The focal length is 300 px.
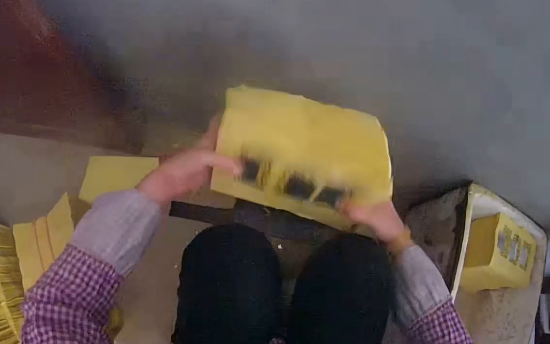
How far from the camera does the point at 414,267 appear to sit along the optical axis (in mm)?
362

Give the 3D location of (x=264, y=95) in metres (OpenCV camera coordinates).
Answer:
(-0.010, -0.092, 0.353)

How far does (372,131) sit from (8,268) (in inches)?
39.25

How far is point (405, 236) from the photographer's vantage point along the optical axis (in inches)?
15.36

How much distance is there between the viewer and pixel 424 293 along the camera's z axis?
0.348m

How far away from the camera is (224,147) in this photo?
0.355 meters

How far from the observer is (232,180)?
40.2cm

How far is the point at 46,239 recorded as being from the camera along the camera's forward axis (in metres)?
0.587

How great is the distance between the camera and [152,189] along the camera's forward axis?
34.8 cm

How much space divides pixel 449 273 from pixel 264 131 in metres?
0.477

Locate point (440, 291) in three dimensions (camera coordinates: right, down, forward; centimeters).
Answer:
(23.7, 15.0, 34.3)

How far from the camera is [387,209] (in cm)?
38.0

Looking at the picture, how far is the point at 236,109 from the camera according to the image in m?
0.343

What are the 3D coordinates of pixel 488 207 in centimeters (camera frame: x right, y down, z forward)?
(49.6, 5.6, 54.9)
